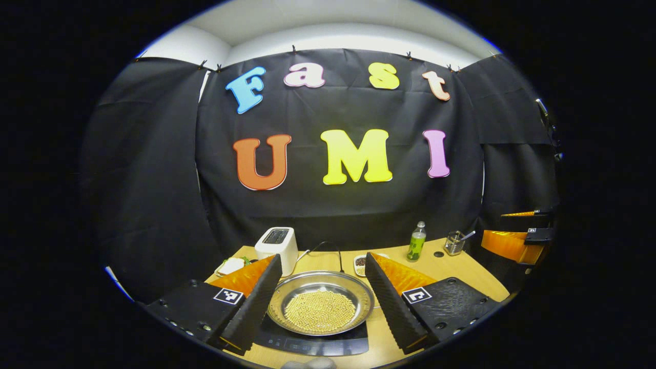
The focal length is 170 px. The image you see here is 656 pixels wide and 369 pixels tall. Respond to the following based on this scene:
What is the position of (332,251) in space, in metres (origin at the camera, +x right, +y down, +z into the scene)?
(0.033, 0.357, 0.750)

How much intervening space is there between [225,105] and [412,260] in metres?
1.324

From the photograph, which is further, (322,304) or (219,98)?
(219,98)

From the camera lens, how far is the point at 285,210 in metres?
0.801

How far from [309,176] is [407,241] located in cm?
70.6

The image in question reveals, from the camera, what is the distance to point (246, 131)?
2.464 ft

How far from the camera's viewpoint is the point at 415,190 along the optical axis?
0.793 meters

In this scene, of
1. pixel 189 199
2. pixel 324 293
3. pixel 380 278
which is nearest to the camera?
pixel 380 278

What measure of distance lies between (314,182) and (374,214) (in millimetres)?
356

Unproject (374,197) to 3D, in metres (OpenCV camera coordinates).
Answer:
(0.242, 0.056, 0.798)

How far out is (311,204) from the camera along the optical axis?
800 millimetres

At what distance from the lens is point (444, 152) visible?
74.6 cm

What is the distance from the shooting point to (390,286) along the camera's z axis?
8.4cm

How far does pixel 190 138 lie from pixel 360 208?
104.3 cm

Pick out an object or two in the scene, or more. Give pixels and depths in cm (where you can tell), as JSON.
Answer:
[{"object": "induction cooktop", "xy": [313, 344]}, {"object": "sandwich", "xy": [231, 265], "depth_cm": 52.3}, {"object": "wire holder", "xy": [453, 242]}, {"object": "white toaster", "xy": [278, 243], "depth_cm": 55.4}, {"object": "pot", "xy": [321, 309], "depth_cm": 32.7}, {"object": "green bottle", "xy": [416, 242], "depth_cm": 54.9}]

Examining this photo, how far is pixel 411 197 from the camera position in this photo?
2.616 ft

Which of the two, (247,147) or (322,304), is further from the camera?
(247,147)

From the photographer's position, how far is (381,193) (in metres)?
0.796
